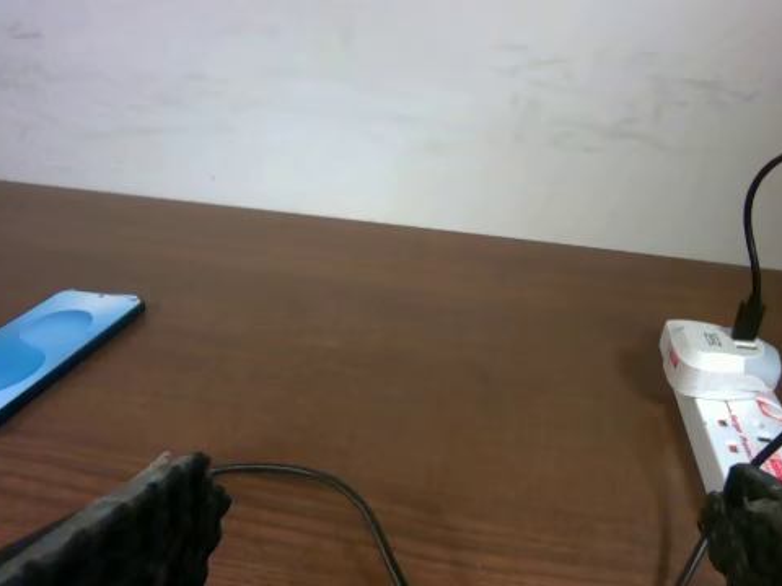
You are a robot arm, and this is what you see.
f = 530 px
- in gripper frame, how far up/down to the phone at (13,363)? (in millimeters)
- The gripper should go 119 mm down.
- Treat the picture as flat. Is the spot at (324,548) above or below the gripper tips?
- In the picture, the spot at (324,548) is below the gripper tips.
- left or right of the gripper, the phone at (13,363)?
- Should be left.
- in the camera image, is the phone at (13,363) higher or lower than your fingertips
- The phone at (13,363) is higher in the camera image.
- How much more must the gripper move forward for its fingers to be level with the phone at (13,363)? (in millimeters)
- 225 mm along the approach axis.
